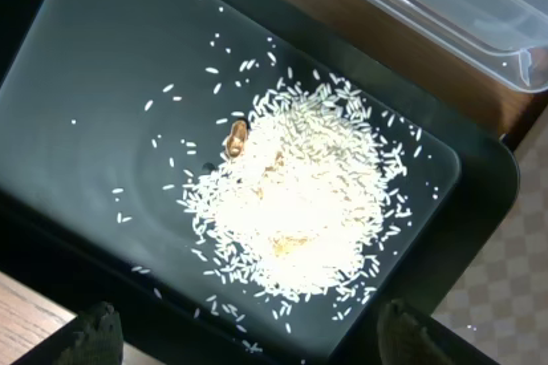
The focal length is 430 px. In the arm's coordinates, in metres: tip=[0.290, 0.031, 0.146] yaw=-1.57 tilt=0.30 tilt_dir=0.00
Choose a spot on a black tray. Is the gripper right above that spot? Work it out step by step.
Black tray: at (20, 205)
Going straight down, the gripper lands at: (243, 190)
Gap right in the image: about -0.133 m
Gap up in the image: about -0.011 m
Image right, in the arm's axes = (cos(yaw), sin(yaw)) = (cos(-1.57), sin(-1.57)) = (0.001, -1.000)
Image up, in the arm's axes = (-sin(yaw), cos(yaw)) = (1.000, 0.001)
Move = gap right * image right + gap up * image up = -0.133 * (0.001, -1.000) + (-0.011) * (1.000, 0.001) = (-0.011, 0.133) m
Goal = tip + move = (0.290, 0.031) + (-0.011, 0.133) = (0.279, 0.164) m
Distance to move = sqrt((-0.011)^2 + 0.133^2) = 0.133 m
Lined up (within 0.02 m)? 0.133 >= 0.02, so no
